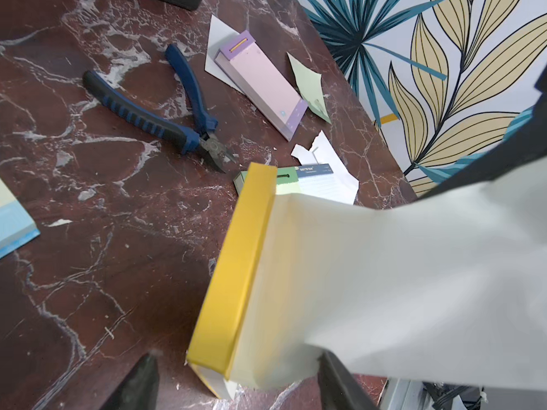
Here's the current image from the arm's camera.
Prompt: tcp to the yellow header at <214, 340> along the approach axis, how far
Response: 0.6cm

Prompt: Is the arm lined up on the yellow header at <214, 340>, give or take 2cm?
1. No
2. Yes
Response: 2.

